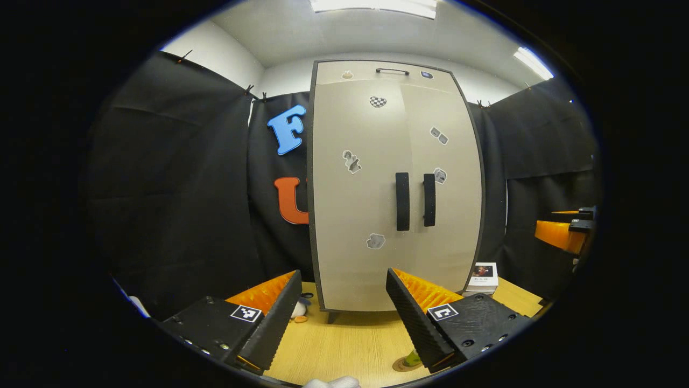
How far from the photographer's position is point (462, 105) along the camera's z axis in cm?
29.1

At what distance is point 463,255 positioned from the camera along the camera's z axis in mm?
290

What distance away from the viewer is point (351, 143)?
306 millimetres

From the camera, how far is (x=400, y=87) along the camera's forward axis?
0.302 metres

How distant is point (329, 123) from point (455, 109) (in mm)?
298

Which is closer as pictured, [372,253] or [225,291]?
[372,253]

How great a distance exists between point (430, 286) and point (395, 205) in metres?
0.209

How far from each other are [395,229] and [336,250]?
119mm

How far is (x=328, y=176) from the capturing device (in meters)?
0.308

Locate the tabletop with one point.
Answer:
[350,345]

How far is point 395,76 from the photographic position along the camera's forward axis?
12.05 inches

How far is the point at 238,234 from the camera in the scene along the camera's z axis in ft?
2.607

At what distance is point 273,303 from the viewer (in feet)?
0.274

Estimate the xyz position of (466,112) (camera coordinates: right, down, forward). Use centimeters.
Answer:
(29.8, -23.1, 29.0)

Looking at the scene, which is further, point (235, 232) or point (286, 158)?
point (286, 158)

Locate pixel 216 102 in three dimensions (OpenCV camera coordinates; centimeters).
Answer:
(-65.2, -54.8, 56.7)

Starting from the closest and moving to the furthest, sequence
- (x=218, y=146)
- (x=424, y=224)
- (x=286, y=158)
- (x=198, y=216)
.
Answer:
(x=424, y=224) < (x=198, y=216) < (x=218, y=146) < (x=286, y=158)

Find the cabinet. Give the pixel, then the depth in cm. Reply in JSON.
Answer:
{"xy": [395, 182], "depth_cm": 29.8}

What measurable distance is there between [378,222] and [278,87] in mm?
1481
